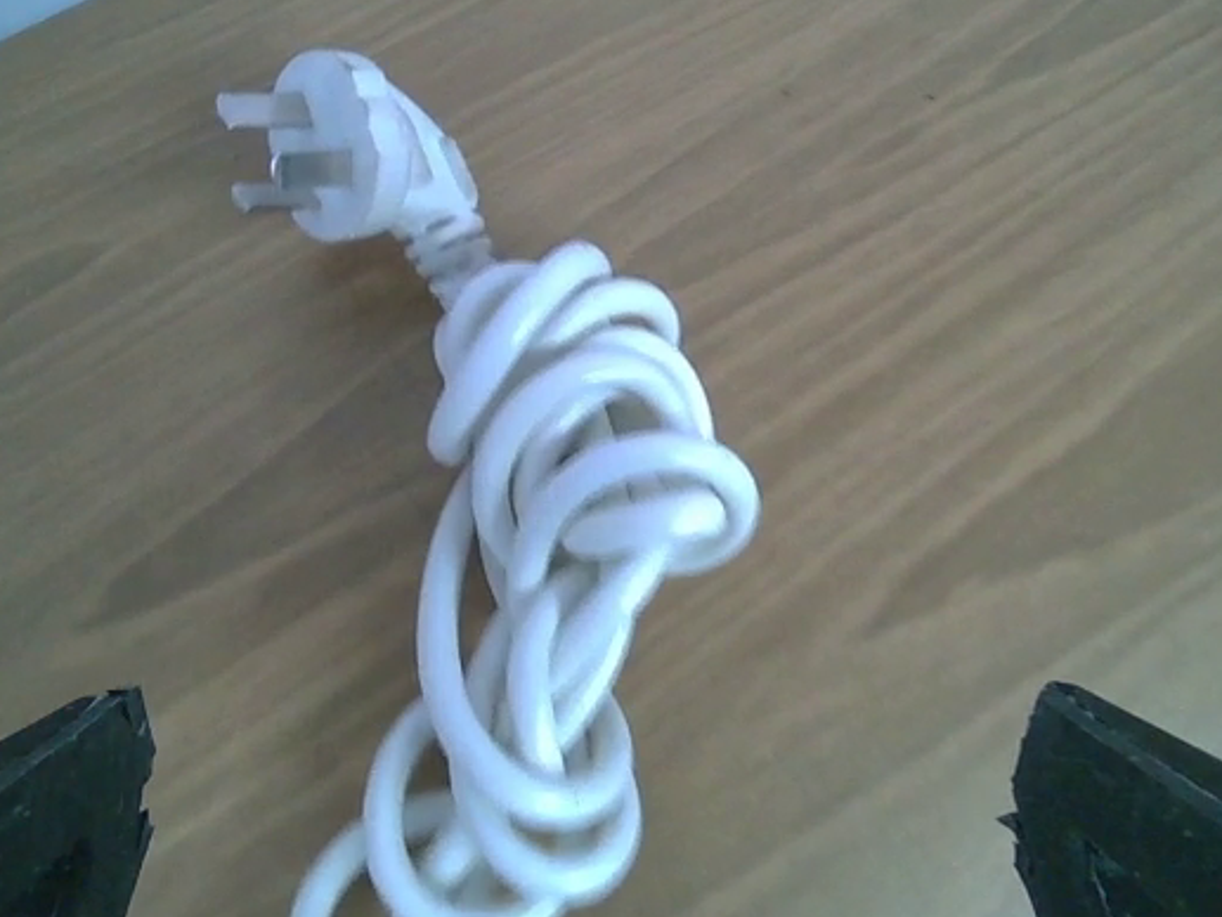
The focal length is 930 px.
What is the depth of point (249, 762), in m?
0.180
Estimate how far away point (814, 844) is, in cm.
18.5
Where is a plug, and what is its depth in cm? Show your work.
Location: (362, 159)
Edge pixels: (234, 201), (429, 116)
Apparent size = √((429 - 234)² + (201 - 116)²) = 213 px
Physical size ≈ 4.1 cm
Depth = focal length × physical size / apparent size = 930 × 4.1 / 213 = 17.9 cm
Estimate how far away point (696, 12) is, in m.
0.227
